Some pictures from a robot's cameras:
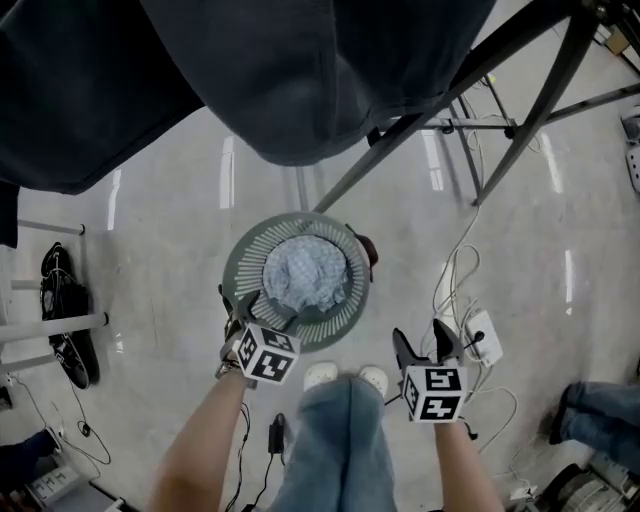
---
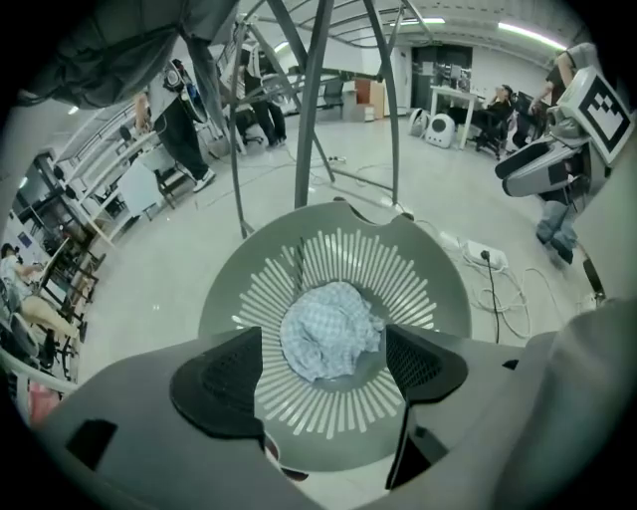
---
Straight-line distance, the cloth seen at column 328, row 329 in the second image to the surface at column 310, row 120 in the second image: 43 centimetres.
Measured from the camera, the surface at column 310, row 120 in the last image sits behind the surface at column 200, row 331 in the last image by 5 centimetres.
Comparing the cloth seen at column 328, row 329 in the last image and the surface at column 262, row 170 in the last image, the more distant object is the surface at column 262, row 170 in the last image.
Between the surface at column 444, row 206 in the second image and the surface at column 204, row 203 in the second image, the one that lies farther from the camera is the surface at column 204, row 203 in the second image.
